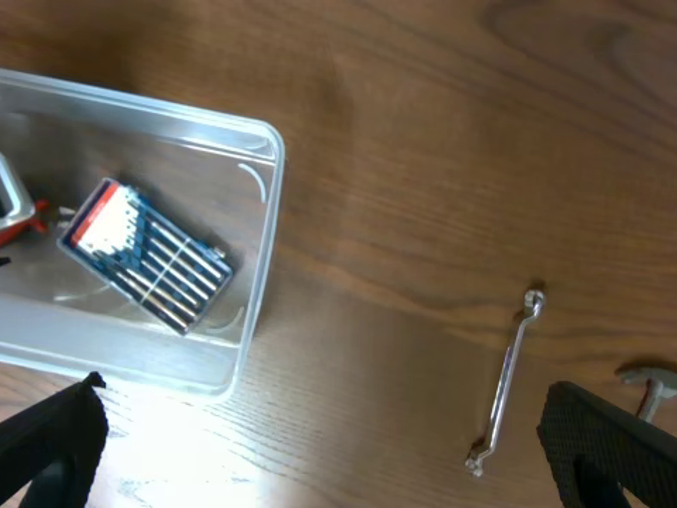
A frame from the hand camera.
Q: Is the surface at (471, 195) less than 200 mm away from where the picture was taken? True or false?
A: False.
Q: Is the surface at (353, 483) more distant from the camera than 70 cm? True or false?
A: False.
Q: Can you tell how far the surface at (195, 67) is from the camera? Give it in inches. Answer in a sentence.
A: In camera coordinates, the surface at (195, 67) has a depth of 15.0 in.
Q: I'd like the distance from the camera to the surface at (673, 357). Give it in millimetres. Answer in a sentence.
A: The camera sees the surface at (673, 357) at a depth of 395 mm.
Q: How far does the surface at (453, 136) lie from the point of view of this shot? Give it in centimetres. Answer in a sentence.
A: The surface at (453, 136) appears at a camera distance of 38.5 cm.
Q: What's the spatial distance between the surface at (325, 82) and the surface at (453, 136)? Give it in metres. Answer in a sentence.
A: Between the surface at (325, 82) and the surface at (453, 136), the distance is 0.116 m.
